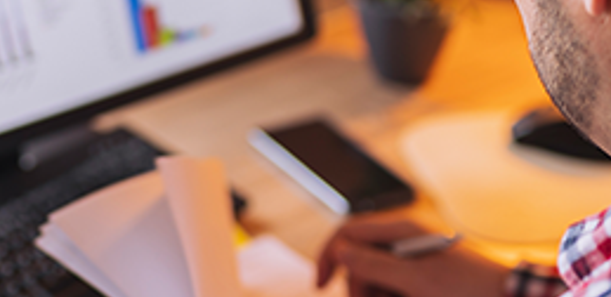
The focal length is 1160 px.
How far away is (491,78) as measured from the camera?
147 cm

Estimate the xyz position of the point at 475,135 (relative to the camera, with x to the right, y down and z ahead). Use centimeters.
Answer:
(19, -1, 130)

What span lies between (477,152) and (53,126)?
464 mm

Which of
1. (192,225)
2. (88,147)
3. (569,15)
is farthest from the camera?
(88,147)

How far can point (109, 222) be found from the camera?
2.73ft

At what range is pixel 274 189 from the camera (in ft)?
3.94

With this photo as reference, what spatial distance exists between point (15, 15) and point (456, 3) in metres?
0.63

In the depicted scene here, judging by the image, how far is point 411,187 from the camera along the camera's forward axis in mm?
1185

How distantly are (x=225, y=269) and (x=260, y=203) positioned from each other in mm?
302

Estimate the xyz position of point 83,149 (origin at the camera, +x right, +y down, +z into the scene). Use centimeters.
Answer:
(-23, 0, 120)

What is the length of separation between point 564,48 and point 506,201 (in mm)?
477

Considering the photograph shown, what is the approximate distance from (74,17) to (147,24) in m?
0.08

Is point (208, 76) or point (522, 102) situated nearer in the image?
point (208, 76)

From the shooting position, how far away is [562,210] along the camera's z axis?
45.9 inches

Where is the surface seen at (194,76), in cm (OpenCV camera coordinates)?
(-11, -7, 117)

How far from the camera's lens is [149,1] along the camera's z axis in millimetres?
1119

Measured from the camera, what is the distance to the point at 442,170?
1.23 metres

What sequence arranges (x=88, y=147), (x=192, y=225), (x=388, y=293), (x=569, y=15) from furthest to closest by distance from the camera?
1. (x=88, y=147)
2. (x=388, y=293)
3. (x=192, y=225)
4. (x=569, y=15)

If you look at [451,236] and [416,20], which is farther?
[416,20]

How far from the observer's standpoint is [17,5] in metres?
1.02

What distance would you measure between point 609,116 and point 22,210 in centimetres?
56

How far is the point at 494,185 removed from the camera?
3.97 feet

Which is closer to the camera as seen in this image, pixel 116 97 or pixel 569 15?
pixel 569 15
